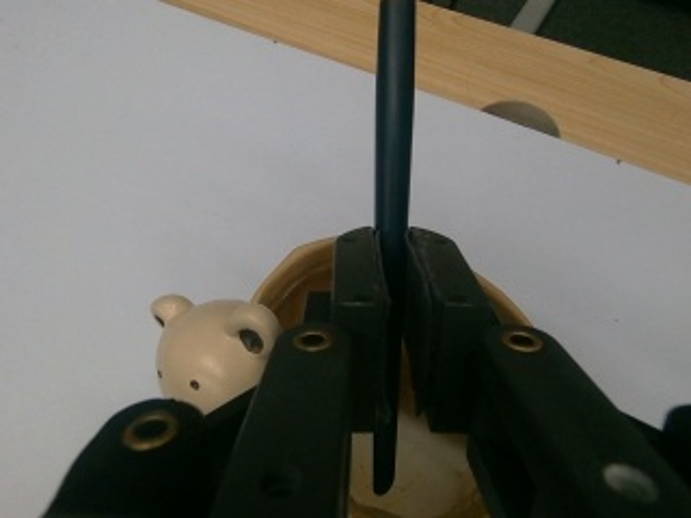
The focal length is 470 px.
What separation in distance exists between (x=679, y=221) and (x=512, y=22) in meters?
1.444

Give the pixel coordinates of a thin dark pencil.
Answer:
[394,130]

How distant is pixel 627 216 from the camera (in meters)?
0.215

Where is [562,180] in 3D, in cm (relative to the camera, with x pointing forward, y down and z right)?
(22.6, -3.8, 10.6)

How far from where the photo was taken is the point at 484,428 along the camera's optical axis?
0.253 feet

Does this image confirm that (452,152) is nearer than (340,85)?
Yes

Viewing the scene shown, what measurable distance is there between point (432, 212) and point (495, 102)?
10.6 centimetres

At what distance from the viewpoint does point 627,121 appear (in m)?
0.269

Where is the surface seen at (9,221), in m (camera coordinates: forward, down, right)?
(0.230, -0.019, -0.165)

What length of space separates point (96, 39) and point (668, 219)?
335 mm

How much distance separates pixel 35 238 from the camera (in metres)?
0.225

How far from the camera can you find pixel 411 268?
3.83 inches

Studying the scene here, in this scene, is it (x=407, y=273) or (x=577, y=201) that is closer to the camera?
(x=407, y=273)

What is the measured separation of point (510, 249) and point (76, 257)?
7.86 inches

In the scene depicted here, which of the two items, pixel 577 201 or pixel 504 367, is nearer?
pixel 504 367

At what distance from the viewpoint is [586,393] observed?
2.41 inches

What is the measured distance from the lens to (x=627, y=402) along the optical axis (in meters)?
0.176

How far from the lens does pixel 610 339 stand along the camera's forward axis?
0.188 m
